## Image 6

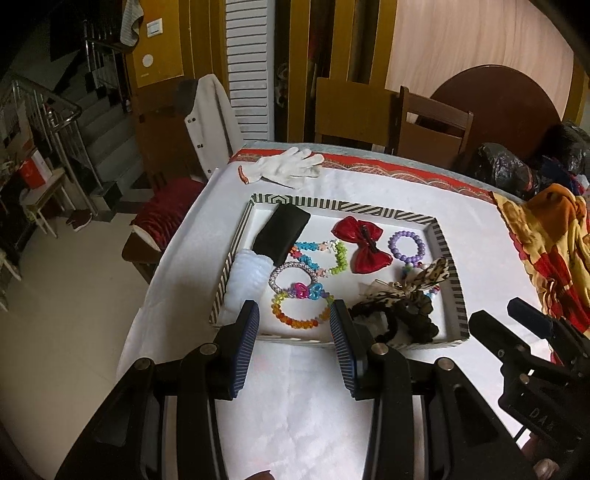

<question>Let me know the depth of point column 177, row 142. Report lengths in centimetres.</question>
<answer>Estimated at 82.7 cm.</answer>
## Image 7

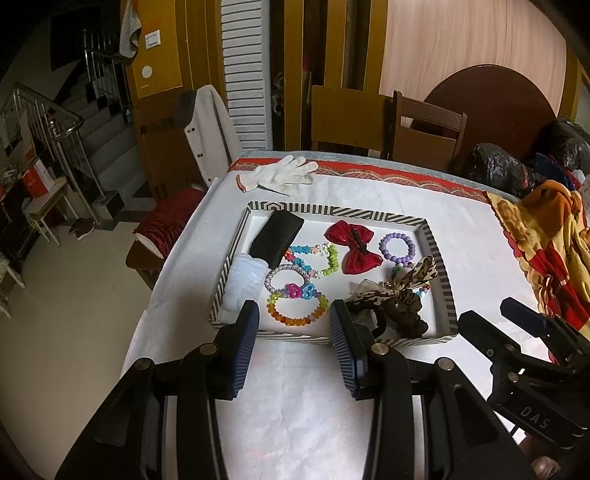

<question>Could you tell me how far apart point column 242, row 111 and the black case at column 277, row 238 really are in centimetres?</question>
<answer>89.8 cm</answer>
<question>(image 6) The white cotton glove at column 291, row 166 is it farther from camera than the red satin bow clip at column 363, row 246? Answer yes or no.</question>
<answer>yes</answer>
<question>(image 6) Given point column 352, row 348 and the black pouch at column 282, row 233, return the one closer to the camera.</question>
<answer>Closer: point column 352, row 348</answer>
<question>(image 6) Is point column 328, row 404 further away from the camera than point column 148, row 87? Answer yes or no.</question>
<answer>no</answer>
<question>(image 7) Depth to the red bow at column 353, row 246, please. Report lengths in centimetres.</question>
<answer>Roughly 36.2 cm from the viewpoint.</answer>
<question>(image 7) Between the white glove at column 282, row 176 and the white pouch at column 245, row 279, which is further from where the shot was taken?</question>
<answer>The white glove is further away.</answer>
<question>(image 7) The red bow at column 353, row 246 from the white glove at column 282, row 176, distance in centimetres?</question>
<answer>Somewhere around 24.3 cm.</answer>
